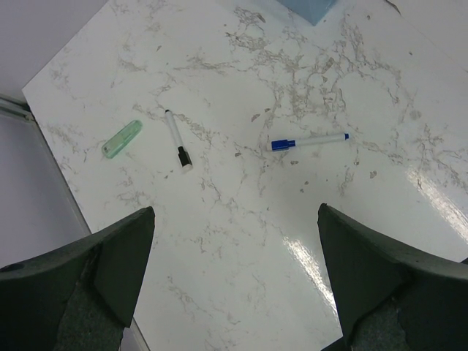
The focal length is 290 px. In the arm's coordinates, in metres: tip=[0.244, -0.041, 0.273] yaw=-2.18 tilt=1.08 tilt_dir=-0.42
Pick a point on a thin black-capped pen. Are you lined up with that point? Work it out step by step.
Thin black-capped pen: at (176, 138)
Going straight down, the gripper lands at: (300, 220)
Gap right in the picture ≈ -0.193 m
Gap up in the picture ≈ 0.133 m
Picture right, in the arm's axes = (cos(yaw), sin(yaw)) = (cos(-2.18), sin(-2.18)) = (-0.572, -0.820)
Picture up, in the arm's axes = (-sin(yaw), cos(yaw)) = (0.820, -0.572)
Move = gap right × picture right + gap up × picture up = -0.193 × (-0.572, -0.820) + 0.133 × (0.820, -0.572) = (0.219, 0.082) m
Goal = tip + move = (0.244, -0.041) + (0.219, 0.082) = (0.463, 0.041) m
Length of the move = √(0.219² + 0.082²) = 0.234 m
Lined up (within 0.02 m)? 0.234 ≥ 0.02, so no
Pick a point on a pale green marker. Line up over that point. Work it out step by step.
Pale green marker: at (122, 140)
Going straight down, the gripper lands at: (300, 220)
Gap right in the picture ≈ -0.291 m
Gap up in the picture ≈ 0.138 m
Picture right, in the arm's axes = (cos(yaw), sin(yaw)) = (cos(-2.18), sin(-2.18)) = (-0.572, -0.820)
Picture up, in the arm's axes = (-sin(yaw), cos(yaw)) = (0.820, -0.572)
Move = gap right × picture right + gap up × picture up = -0.291 × (-0.572, -0.820) + 0.138 × (0.820, -0.572) = (0.280, 0.160) m
Goal = tip + move = (0.244, -0.041) + (0.280, 0.160) = (0.524, 0.119) m
Length of the move = √(0.280² + 0.160²) = 0.322 m
Lined up to begin with (within 0.02 m)? 0.322 ≥ 0.02, so no
